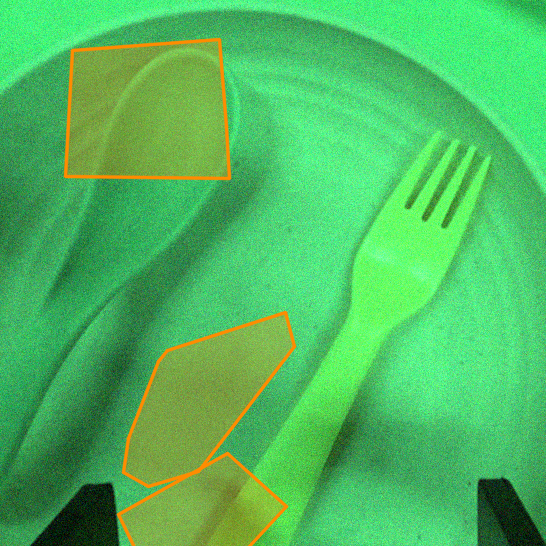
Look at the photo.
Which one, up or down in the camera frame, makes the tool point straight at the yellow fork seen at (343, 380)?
Up

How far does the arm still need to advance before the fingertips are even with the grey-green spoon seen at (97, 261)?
12 millimetres

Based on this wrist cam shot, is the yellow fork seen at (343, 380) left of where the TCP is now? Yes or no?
No

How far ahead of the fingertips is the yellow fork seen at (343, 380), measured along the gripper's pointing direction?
22 millimetres

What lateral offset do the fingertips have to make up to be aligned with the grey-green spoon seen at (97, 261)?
Left 55 millimetres

